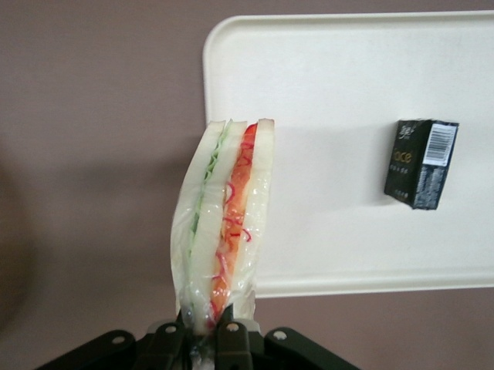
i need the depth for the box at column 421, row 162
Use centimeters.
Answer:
24.5 centimeters
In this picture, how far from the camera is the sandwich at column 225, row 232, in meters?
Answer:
0.133 meters
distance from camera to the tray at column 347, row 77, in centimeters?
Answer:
28.0 centimeters
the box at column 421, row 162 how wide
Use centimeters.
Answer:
5.1 centimeters
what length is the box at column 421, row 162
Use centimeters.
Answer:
7.3 centimeters
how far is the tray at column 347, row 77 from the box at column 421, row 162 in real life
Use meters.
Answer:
0.103 meters
